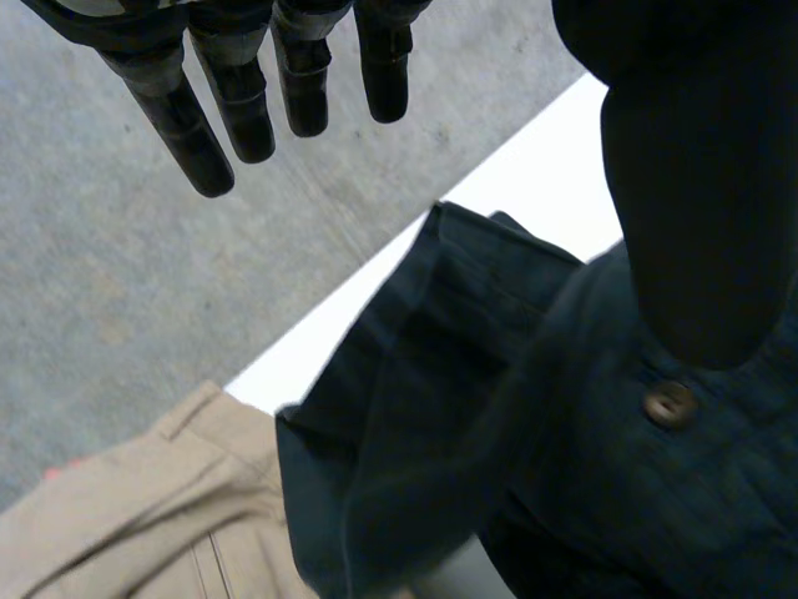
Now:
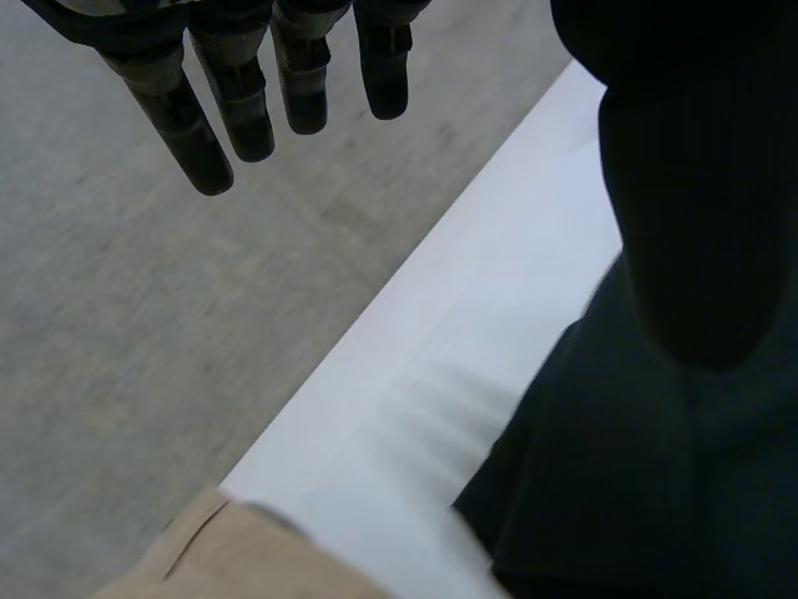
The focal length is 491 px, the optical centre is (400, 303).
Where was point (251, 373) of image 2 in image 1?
[243, 316]
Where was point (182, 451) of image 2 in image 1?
[175, 372]
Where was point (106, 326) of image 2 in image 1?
[129, 255]
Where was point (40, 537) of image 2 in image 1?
[47, 422]
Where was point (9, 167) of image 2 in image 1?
[70, 109]
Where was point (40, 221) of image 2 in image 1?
[88, 158]
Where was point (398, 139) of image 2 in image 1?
[400, 136]
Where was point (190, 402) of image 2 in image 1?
[188, 331]
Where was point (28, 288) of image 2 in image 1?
[69, 212]
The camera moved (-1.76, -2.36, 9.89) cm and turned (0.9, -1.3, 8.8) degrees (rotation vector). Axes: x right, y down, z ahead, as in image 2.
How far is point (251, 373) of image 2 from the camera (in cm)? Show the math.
Match in image 1: (243, 316)
Lens distortion: small
Corrected for the turn = (243, 316) rotated by (-0.9, 1.3, -8.8) degrees = (259, 346)
Parallax in y = 346 - 373 = -27 px
Pixels from centre = 346 - 303 = 43 px
Depth = (focal length * move down - pixels from centre * move ahead) / parallax = (491 * (-2.36) - 43 * 9.89) / (-27) = (-1158.76 - 425.27) / (-27) = -1584.03 / (-27) = 58.7 cm
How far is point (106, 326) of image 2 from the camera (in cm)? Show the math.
Match in image 1: (129, 255)
Lens distortion: small
Corrected for the turn = (129, 255) rotated by (-0.9, 1.3, -8.8) degrees = (140, 304)
Parallax in x = 140 - 106 = 34 px
Pixels from centre = 140 - 400 = -260 px
Depth = (focal length * move right - pixels from centre * move ahead) / parallax = (491 * (-1.76) - (-260) * 9.89) / 34 = (-864.16 - (-2571.4)) / 34 = 1707.24 / 34 = 50.2 cm
